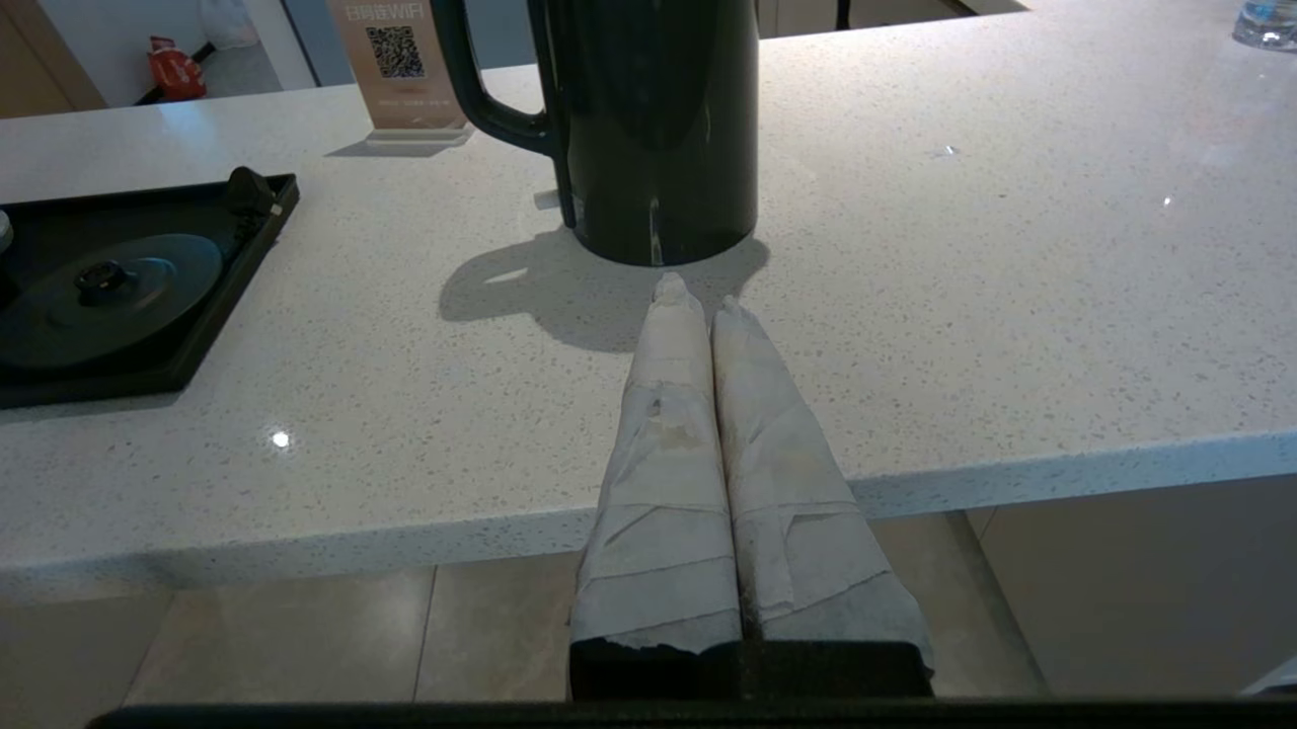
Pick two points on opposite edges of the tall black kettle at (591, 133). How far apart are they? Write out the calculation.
Real size ≈ 17.1 cm
Edges: (486, 133), (756, 133)
Size in the image = 756 − 486 = 270 px
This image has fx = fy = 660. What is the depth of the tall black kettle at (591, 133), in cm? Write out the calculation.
Depth = focal length × real size / size in the image = 660 × 17.1 / 270 = 41.8 cm
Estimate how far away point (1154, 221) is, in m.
0.442
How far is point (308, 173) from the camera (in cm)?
58.4
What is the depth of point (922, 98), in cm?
59.2
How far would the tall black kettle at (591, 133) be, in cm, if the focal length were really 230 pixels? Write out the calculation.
Depth = focal length × real size / size in the image = 230 × 17.1 / 270 = 14.6 cm
